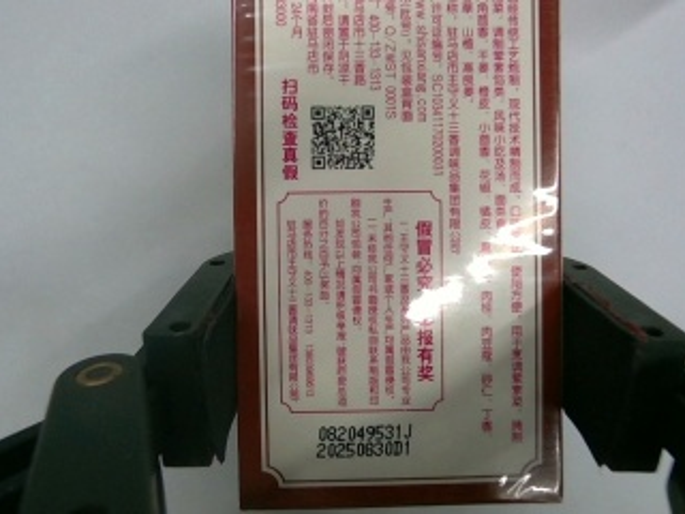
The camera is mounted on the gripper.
As for point (675, 153) and point (290, 43), the farther away is point (675, 153).
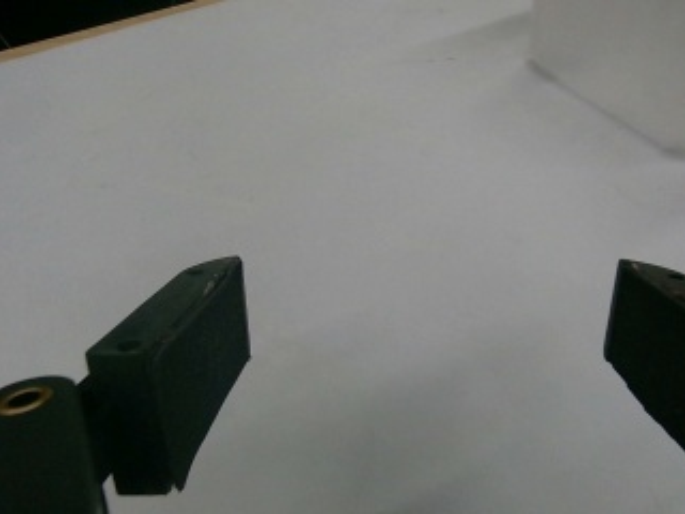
As for point (127, 258) and point (123, 467), the farther away is point (127, 258).
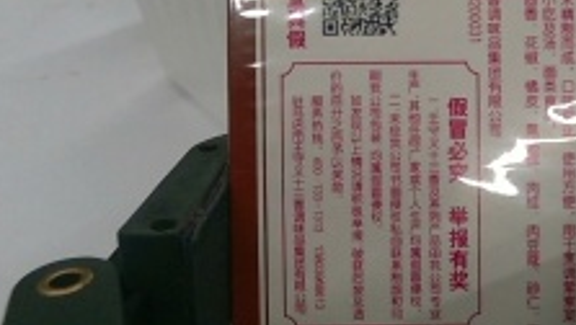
As for point (450, 153) and point (76, 112), the farther away is point (76, 112).
